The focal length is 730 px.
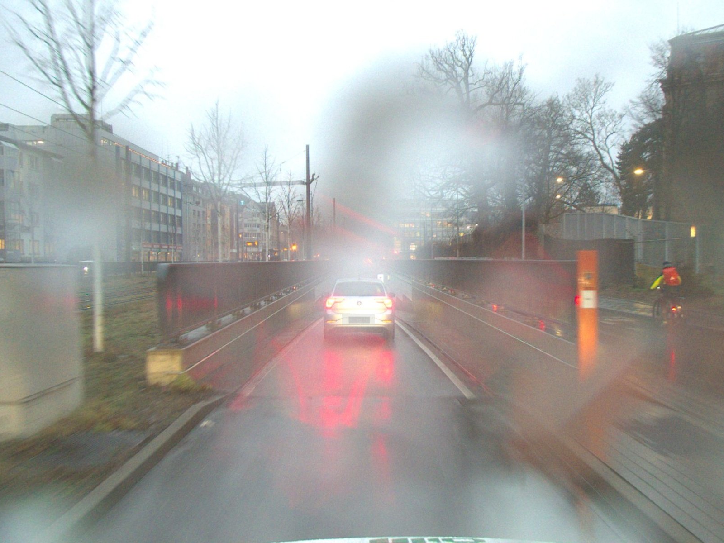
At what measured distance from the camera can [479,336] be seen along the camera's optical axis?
649 inches

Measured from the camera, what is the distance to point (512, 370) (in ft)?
35.7

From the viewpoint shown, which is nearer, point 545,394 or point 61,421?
point 61,421

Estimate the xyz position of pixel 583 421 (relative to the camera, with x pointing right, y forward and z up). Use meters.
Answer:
(2.10, 6.87, -1.36)

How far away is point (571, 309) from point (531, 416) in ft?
10.1

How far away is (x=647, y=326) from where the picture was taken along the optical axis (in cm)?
835

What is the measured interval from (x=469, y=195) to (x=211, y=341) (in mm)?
58559

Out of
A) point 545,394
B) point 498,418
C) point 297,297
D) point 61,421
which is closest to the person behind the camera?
point 61,421

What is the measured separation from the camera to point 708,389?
8422mm

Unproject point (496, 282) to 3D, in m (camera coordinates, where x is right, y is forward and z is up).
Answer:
(2.91, 15.69, -0.23)

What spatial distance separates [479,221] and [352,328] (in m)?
44.6

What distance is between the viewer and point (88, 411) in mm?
6879

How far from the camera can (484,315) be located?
15727 millimetres

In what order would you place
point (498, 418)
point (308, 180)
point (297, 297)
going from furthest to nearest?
point (308, 180)
point (297, 297)
point (498, 418)

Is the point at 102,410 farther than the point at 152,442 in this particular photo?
Yes

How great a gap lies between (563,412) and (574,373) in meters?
2.38

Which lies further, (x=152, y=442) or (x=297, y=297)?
(x=297, y=297)

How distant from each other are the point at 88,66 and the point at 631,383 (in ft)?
27.8

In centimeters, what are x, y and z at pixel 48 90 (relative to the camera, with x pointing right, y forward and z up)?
(-449, 1064, 247)

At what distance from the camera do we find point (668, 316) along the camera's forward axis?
16.5m

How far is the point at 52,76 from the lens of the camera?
34.2 ft

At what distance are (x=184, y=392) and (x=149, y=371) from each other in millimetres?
1050

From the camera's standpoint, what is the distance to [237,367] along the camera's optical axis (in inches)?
440
